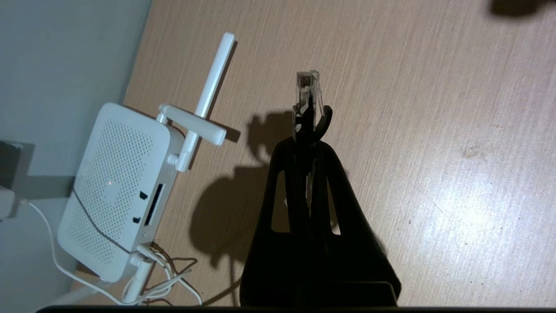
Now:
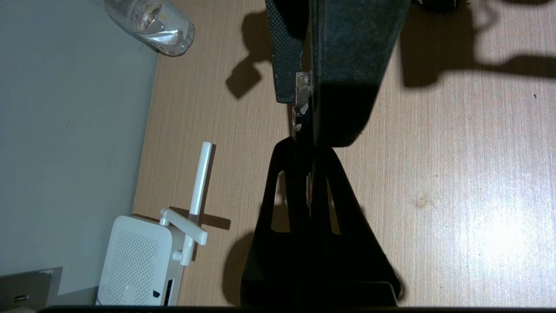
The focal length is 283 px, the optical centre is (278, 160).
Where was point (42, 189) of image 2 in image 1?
[12, 39]
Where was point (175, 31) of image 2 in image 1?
out of view
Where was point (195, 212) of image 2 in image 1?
[202, 114]
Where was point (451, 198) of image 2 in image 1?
[506, 154]
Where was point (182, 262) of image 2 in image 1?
[177, 167]
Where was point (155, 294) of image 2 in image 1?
[142, 196]
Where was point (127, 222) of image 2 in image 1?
[117, 111]
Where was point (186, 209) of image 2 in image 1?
[189, 110]
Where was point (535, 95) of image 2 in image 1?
out of view
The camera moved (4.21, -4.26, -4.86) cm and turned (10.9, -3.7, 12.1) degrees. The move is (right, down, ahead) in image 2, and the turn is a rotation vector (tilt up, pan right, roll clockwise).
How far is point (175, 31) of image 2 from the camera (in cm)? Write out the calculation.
Same point in image 1: out of view, so can't triangulate
Depth by eye ≈ 41.9 cm
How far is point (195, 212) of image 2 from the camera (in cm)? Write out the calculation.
Same point in image 1: (202, 114)
Lens distortion: small
Without the rotation = (202, 114) rotated by (-10.9, 3.7, -12.1) degrees = (220, 183)
Shift in y = 183 − 212 = -29 px
Pixels from centre = 183 − 160 = 23 px
Depth = (focal length × move down − pixels from centre × move ahead) ÷ shift = (283 × (-4.26) − 23 × (-4.86)) ÷ (-29) = (-1205.58 − (-111.78)) ÷ (-29) = -1093.8 ÷ (-29) = 37.7 cm
